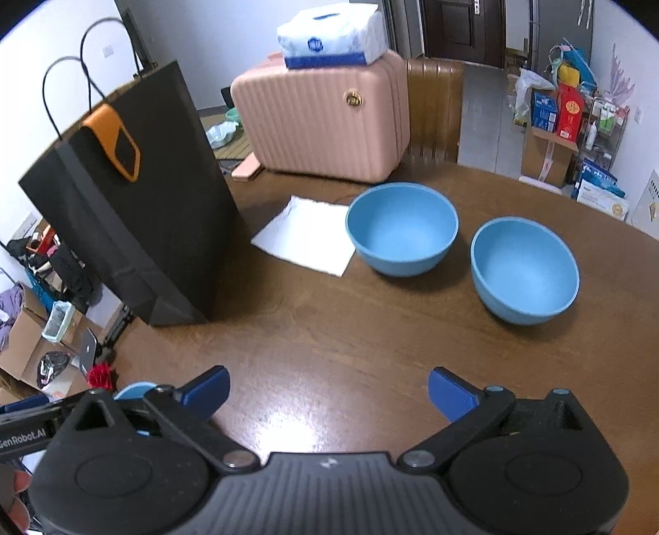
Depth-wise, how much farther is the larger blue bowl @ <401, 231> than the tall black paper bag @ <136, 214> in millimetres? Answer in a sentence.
The front-to-back separation from the tall black paper bag @ <136, 214> back to the larger blue bowl @ <401, 231> is 165 mm.

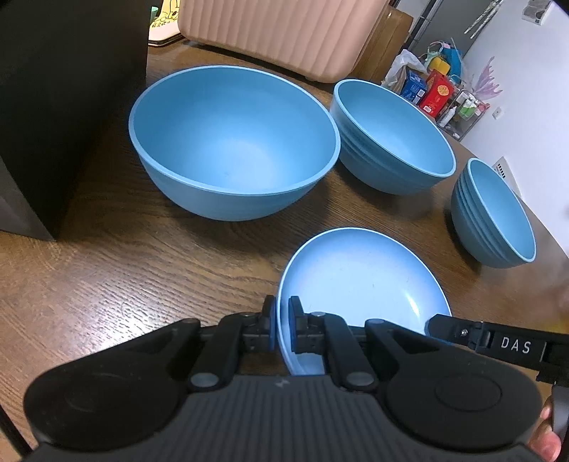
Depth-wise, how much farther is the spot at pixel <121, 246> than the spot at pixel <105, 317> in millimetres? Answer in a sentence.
The front-to-back separation from the spot at pixel <105, 317> back to the spot at pixel <121, 246> is 27 mm.

